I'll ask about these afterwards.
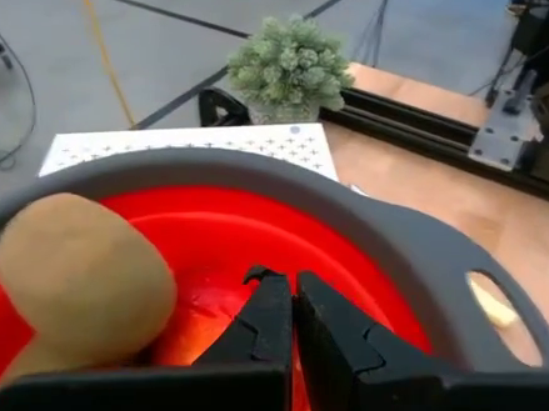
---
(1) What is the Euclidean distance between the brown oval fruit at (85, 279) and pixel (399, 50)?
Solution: 283 centimetres
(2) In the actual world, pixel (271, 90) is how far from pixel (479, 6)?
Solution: 337 centimetres
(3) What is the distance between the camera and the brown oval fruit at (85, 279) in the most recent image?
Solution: 12 centimetres
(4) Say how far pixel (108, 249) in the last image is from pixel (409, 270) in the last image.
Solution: 10 centimetres
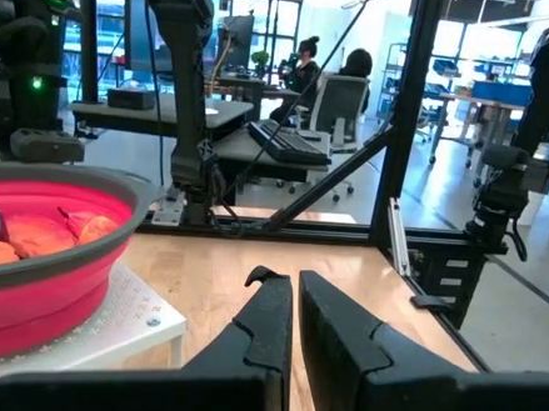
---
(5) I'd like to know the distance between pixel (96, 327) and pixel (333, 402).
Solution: 25 centimetres
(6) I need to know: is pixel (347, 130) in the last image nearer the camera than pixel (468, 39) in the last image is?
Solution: yes
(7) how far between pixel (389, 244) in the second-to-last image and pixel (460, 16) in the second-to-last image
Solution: 342 centimetres
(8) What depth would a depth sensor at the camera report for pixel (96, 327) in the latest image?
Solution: 28 centimetres
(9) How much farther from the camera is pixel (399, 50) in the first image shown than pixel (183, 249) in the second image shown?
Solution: 192 centimetres
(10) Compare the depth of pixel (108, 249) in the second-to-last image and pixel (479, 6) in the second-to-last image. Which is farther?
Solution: pixel (479, 6) in the second-to-last image
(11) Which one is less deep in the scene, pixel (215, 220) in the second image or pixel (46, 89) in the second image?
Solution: pixel (46, 89) in the second image
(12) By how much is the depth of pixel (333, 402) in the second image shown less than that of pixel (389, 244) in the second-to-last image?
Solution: 7 centimetres
